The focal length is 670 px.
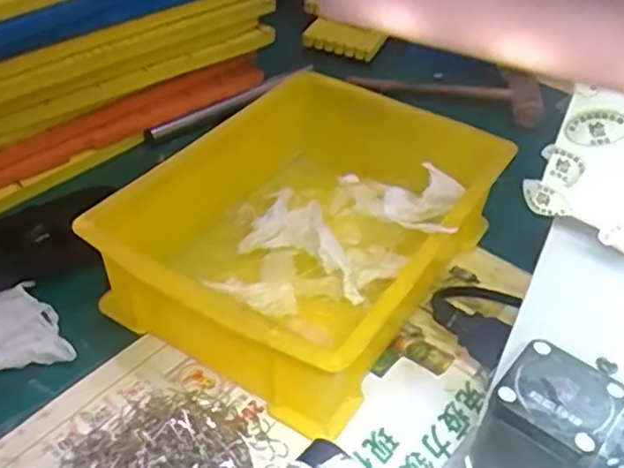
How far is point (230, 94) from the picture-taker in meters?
0.605

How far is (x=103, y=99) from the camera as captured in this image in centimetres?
51.2

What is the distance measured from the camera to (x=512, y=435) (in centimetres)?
26.1

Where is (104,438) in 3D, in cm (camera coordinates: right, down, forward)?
(-10.7, 10.5, 34.3)

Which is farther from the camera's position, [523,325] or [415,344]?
[415,344]

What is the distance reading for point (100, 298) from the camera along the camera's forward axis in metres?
0.413

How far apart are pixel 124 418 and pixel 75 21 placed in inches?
11.09

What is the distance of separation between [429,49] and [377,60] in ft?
0.181

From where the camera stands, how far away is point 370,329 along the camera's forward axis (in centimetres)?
32.7

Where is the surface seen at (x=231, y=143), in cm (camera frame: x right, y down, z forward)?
(-5.5, -6.2, 45.8)

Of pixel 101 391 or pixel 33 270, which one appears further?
pixel 33 270

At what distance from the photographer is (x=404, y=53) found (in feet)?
2.268

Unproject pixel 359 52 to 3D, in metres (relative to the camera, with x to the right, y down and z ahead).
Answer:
(0.049, -0.188, 0.694)

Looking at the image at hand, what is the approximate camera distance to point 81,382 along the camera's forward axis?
1.239 ft

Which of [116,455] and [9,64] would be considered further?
[9,64]

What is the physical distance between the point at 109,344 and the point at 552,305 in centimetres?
25.6

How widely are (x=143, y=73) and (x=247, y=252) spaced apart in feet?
0.622

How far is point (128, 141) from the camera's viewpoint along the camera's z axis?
548 mm

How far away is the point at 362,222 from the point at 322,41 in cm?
29.4

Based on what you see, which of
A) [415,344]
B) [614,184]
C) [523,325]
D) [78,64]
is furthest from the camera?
[78,64]

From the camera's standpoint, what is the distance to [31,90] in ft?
1.528

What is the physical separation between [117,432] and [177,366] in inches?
2.15

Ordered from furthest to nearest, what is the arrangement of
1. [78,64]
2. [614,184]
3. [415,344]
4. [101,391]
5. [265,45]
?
[265,45], [78,64], [415,344], [101,391], [614,184]
